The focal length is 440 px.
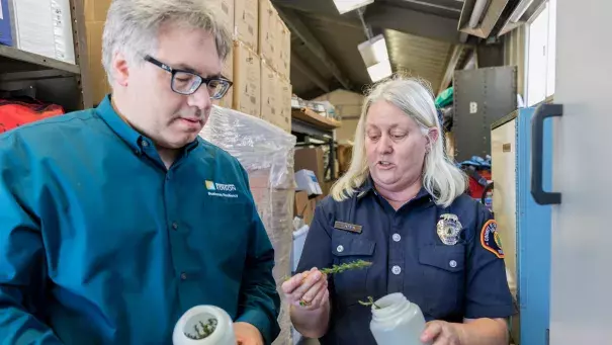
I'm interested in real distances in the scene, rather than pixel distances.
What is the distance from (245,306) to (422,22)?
4.89 meters

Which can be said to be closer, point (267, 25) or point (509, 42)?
point (267, 25)

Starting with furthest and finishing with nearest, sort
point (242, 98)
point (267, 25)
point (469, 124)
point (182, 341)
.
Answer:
point (469, 124)
point (267, 25)
point (242, 98)
point (182, 341)

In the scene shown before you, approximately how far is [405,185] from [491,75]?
3092 millimetres

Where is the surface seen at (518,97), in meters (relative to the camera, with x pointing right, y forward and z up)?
(1.95, 4.07, 0.69)

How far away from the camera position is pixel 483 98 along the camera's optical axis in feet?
13.3

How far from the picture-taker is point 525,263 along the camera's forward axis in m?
2.58

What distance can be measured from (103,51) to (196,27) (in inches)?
9.0

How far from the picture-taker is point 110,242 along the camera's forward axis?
91cm

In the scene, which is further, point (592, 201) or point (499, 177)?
point (499, 177)

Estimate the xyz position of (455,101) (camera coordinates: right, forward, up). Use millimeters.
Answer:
(1399, 4133, 662)

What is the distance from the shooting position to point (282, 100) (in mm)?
3246

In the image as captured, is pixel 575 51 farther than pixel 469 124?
No

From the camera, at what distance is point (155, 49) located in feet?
3.13

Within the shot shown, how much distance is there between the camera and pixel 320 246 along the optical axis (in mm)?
1383

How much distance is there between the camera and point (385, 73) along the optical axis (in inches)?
309

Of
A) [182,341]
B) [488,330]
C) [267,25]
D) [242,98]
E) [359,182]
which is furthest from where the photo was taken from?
[267,25]

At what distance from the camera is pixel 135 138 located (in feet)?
3.25

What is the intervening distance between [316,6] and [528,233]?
377 cm

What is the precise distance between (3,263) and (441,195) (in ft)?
3.69

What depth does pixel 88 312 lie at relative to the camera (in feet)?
2.93

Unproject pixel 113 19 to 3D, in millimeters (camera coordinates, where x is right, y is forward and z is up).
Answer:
(-426, 981, 339)

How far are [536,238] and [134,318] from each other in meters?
2.34
